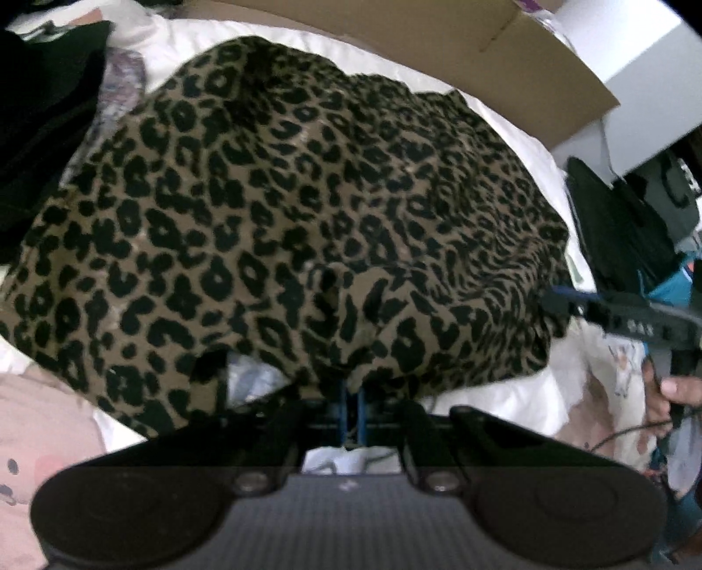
What is the range offset of point [501, 165] behind point [506, 395], in centimetres? Round it. Reply in plain English. Answer: 9 centimeters, approximately.
What is the range offset of point [380, 177] behind point [134, 542], in centimetres? Round it. Reply in plain English. Answer: 22 centimeters, approximately.
What is the range offset of point [484, 159] behind point [101, 132], in centimetres? Round it. Reply in plain English. Answer: 17 centimeters, approximately.
